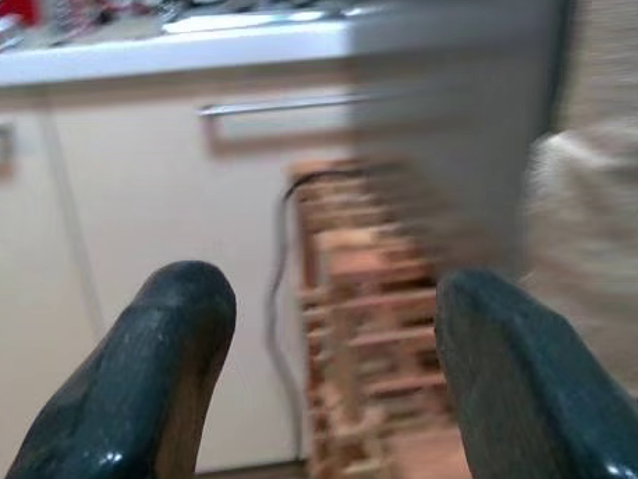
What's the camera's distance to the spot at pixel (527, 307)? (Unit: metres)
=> 0.081
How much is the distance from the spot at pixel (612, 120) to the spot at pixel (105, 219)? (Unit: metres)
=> 0.638
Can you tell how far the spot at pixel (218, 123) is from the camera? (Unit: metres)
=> 0.713
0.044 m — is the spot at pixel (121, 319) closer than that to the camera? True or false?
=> false
